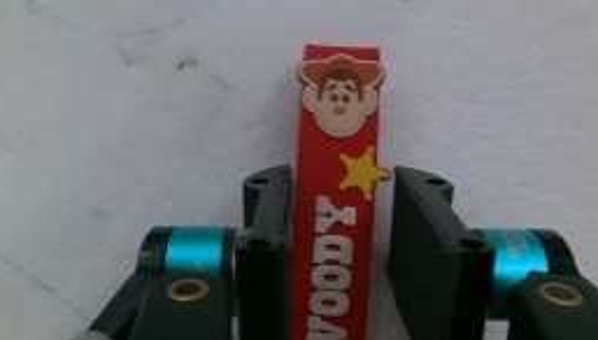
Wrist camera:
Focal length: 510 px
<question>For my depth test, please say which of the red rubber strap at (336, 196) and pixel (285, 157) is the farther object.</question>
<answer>pixel (285, 157)</answer>
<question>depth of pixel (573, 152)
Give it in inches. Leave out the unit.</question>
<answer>4.5</answer>
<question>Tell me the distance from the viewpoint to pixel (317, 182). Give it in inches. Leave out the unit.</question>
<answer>3.4</answer>
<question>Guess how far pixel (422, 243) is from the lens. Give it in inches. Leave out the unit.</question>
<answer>3.1</answer>
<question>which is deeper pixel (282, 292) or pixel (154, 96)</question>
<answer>pixel (154, 96)</answer>
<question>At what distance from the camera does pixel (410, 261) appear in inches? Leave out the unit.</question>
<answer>3.2</answer>
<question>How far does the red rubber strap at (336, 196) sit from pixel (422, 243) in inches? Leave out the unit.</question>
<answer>0.7</answer>
